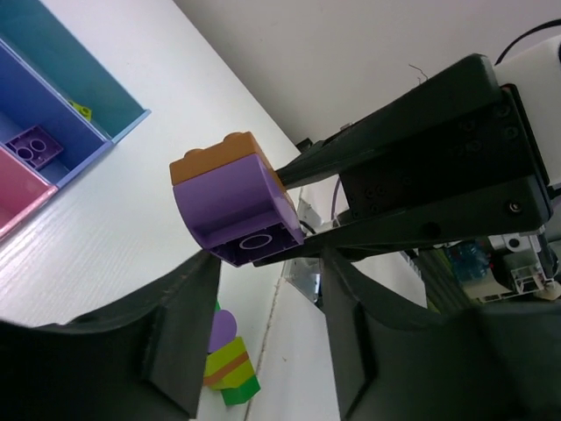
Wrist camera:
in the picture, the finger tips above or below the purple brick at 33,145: below
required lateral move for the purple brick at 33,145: left
